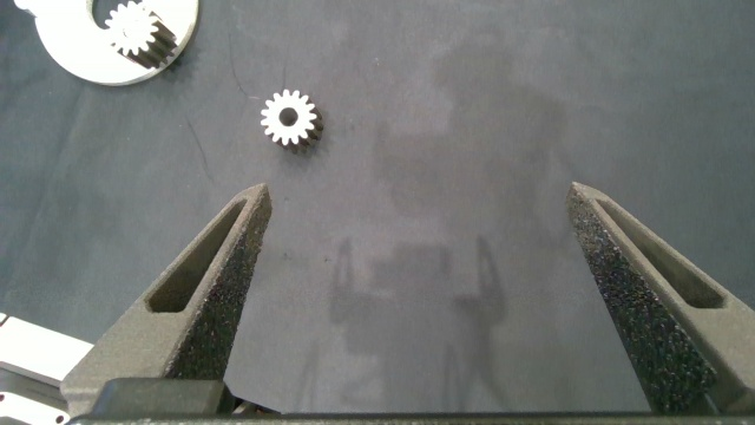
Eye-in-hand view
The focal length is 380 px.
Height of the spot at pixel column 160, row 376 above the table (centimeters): 23.6
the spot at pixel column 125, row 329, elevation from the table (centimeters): 22.9
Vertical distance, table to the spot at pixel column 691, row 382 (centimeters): 22.0
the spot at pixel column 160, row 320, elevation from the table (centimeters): 22.6
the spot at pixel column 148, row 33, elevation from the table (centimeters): 3.6
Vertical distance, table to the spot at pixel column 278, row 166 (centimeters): 0.0
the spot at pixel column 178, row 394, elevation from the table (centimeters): 23.8
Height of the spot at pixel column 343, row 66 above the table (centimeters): 0.0
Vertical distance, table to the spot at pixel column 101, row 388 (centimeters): 23.8
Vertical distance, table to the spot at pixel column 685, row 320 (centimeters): 22.0
